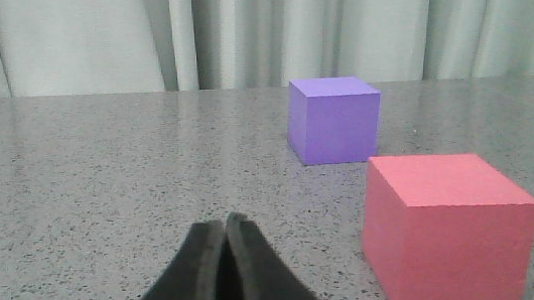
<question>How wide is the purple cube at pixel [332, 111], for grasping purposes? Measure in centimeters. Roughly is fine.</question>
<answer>I'd estimate 8 cm.</answer>
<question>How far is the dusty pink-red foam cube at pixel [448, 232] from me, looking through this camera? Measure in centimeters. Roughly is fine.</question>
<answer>22 cm.</answer>
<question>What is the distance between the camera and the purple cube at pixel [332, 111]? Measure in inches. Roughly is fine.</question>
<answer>That's 16 in.</answer>
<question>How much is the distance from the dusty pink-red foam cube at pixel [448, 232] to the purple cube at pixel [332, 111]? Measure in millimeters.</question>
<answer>Roughly 185 mm.</answer>
